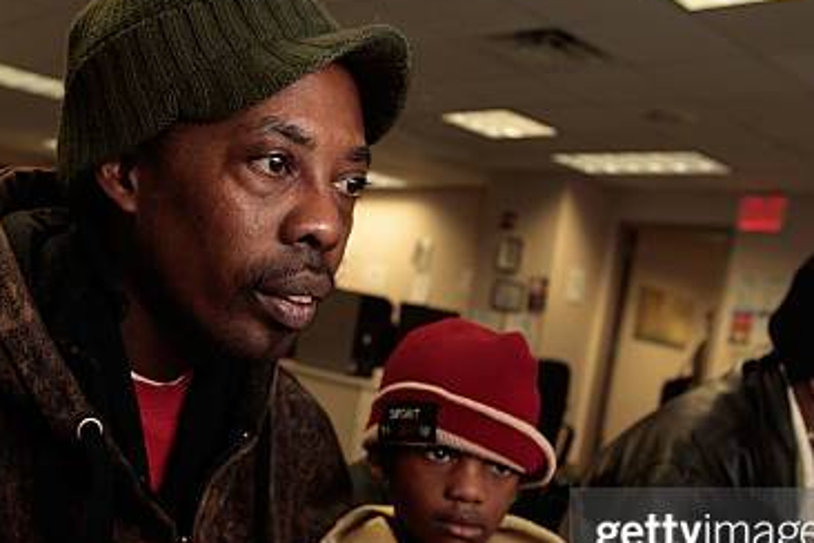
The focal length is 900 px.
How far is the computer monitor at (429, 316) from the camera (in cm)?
471.1
